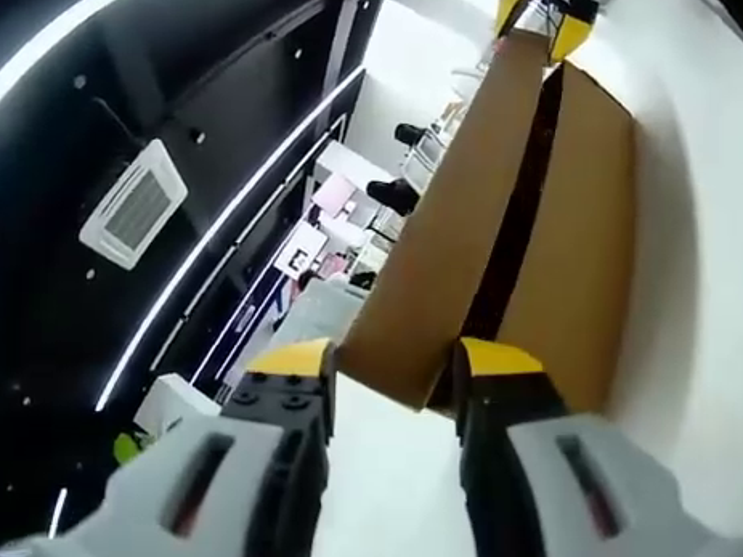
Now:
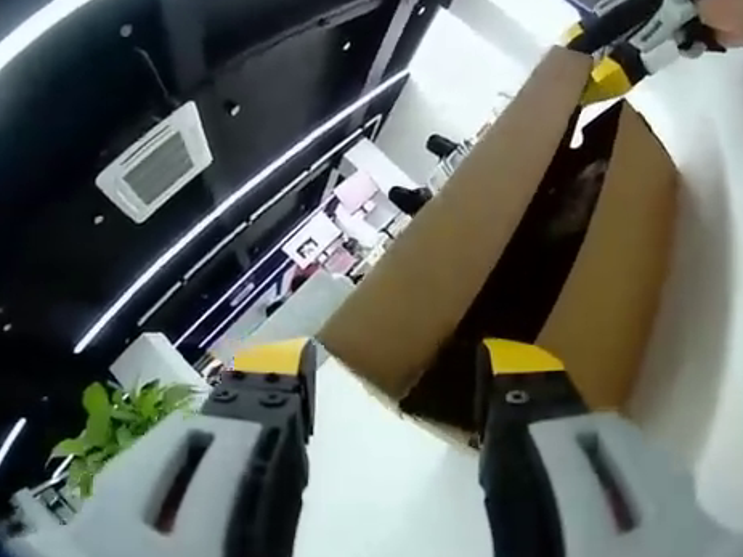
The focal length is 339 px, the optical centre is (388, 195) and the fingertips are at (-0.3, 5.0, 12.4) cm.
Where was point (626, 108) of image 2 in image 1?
[569, 69]
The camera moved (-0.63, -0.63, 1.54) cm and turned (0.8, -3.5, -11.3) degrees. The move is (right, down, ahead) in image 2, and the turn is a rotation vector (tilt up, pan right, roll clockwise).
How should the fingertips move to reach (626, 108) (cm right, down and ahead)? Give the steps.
In image 1: (569, 69)
Lens distortion: too large to triangulate
Depth ≈ 23.3 cm
Right of the camera ≈ 20.6 cm
Down from the camera ≈ -7.6 cm
Offset = (right, down, depth) - fingertips = (20.6, -7.6, 23.3) - (-0.3, 5.0, 12.4) = (20.9, -12.6, 10.9) cm
Would closing now pinch that exact spot? no
